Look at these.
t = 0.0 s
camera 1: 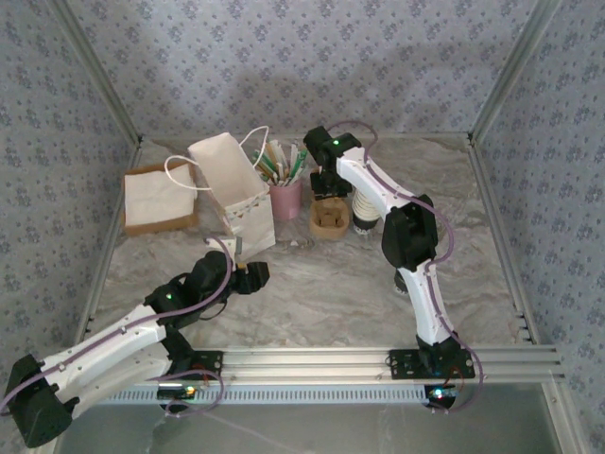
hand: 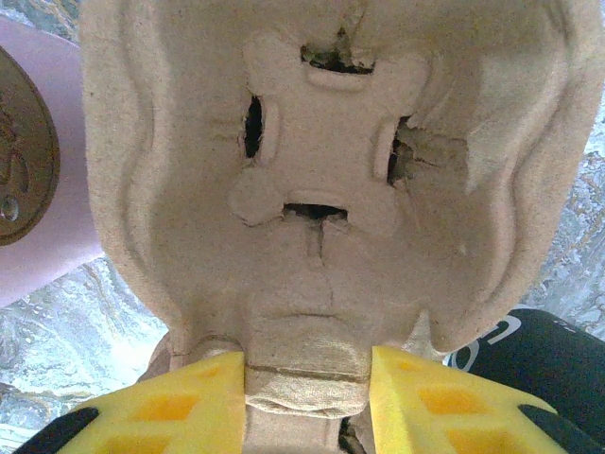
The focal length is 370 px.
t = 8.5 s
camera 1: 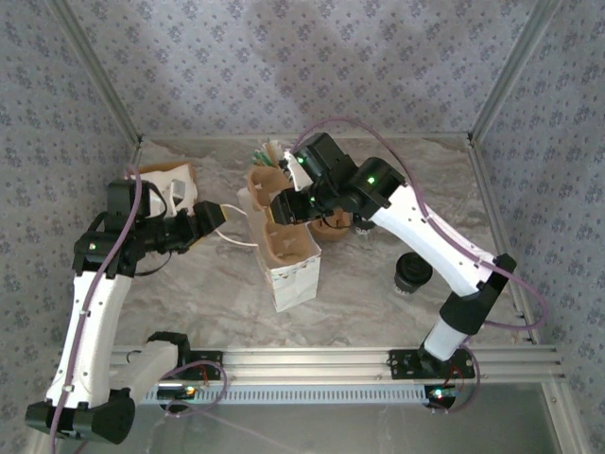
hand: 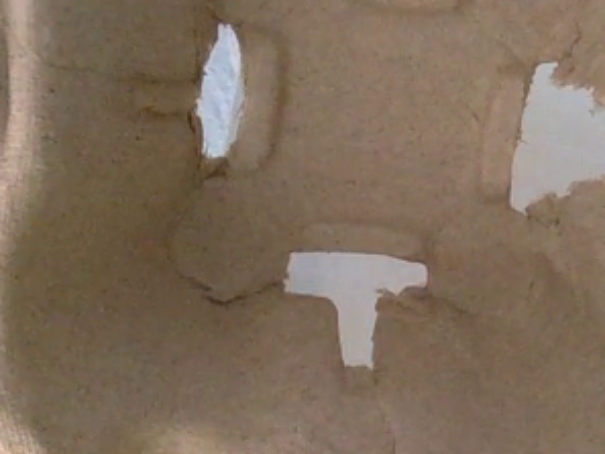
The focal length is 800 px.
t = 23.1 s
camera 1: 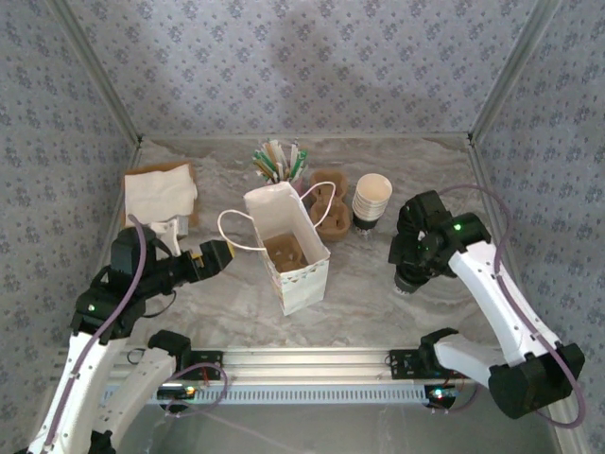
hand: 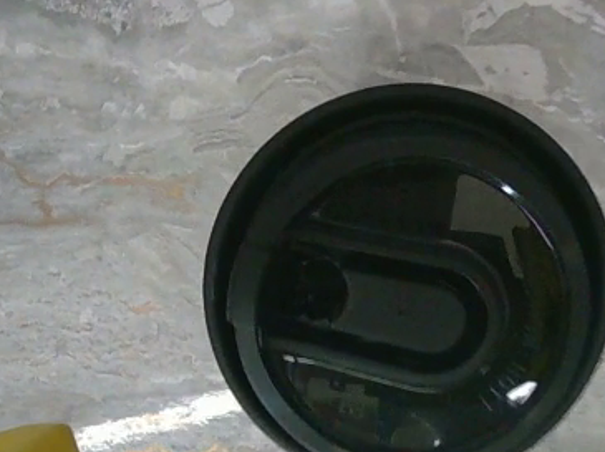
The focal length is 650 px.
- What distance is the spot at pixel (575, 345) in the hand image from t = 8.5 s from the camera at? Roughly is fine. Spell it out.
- ten centimetres
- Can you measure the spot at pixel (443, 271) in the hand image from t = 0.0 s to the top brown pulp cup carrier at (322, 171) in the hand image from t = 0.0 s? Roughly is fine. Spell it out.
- five centimetres
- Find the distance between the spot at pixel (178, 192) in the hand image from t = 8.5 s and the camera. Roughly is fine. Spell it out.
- ten centimetres
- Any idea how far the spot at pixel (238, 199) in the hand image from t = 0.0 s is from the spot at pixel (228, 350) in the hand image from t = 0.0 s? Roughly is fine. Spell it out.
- five centimetres
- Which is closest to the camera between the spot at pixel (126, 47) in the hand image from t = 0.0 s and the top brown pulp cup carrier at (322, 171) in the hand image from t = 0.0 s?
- the spot at pixel (126, 47) in the hand image from t = 0.0 s
